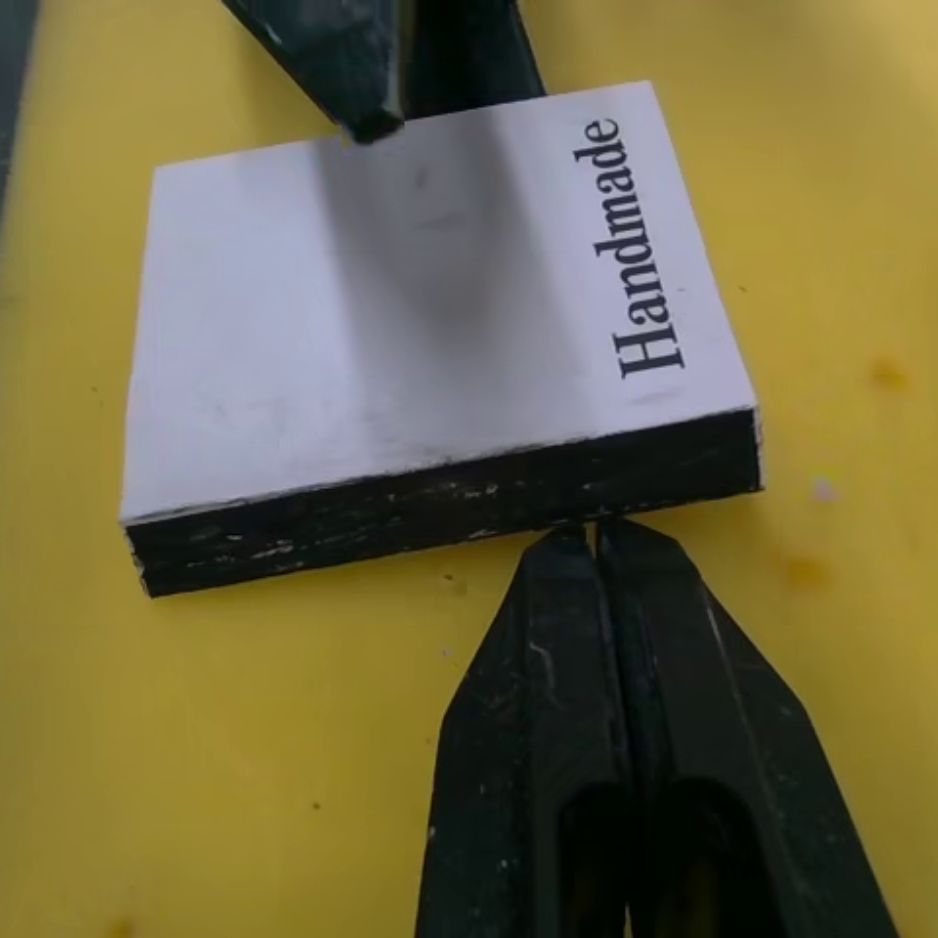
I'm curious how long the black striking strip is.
~8.3 cm

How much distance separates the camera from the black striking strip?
~10.0 cm

